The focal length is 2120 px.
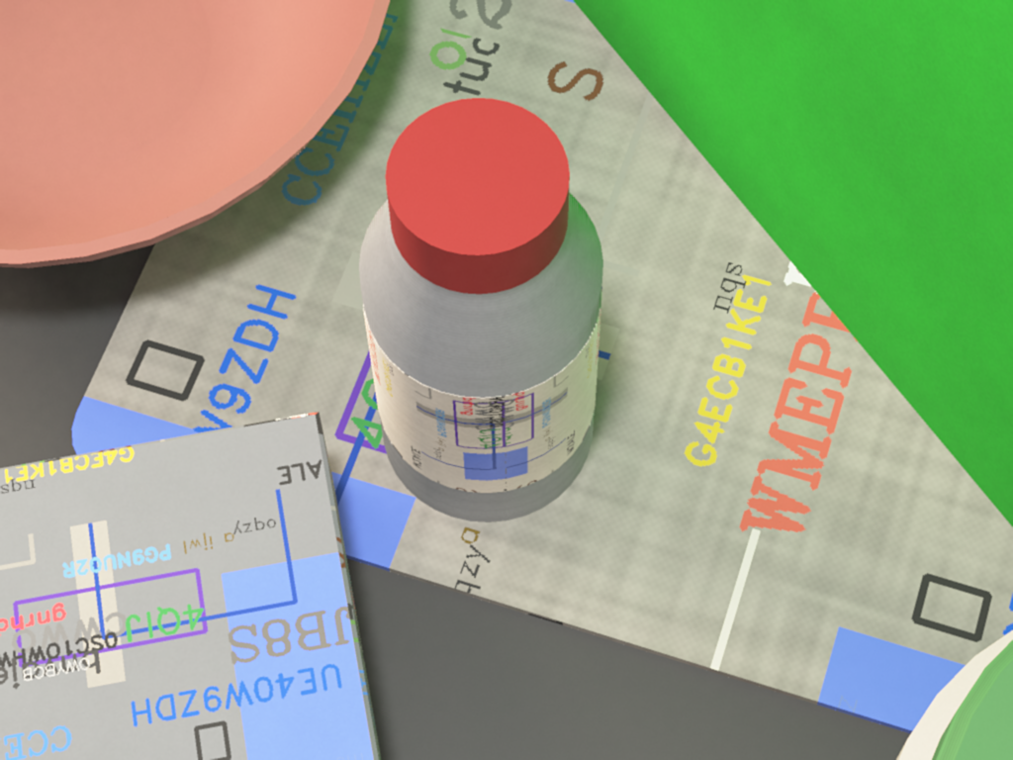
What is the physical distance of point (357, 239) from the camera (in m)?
0.449

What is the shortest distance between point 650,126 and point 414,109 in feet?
0.169

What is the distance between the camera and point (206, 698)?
37.1 centimetres

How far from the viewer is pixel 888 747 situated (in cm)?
40.1

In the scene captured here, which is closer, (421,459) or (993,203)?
(993,203)

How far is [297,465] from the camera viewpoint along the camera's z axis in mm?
390

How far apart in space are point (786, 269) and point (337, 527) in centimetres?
11.9

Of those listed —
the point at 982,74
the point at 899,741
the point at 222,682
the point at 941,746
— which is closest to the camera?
the point at 941,746

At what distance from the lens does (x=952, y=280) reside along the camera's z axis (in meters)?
0.386

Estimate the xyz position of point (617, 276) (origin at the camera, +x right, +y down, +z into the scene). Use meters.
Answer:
(0.023, -0.022, 0.445)

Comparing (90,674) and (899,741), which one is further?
(899,741)

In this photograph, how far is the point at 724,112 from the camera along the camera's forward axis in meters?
0.435

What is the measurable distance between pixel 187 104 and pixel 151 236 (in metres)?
0.064

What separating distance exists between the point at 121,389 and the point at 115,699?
8.4 cm

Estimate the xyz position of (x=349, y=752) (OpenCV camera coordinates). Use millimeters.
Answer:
(-27, 64, 366)

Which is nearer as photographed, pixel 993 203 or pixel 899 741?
pixel 993 203

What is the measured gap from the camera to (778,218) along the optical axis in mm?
440

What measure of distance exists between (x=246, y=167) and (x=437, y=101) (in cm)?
5.1

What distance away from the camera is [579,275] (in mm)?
361

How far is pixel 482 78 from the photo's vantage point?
46.7 centimetres

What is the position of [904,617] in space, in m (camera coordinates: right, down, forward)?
(0.077, 0.046, 0.411)

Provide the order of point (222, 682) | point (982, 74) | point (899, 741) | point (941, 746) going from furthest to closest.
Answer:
point (899, 741) > point (222, 682) > point (982, 74) > point (941, 746)

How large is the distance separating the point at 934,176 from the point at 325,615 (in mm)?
132
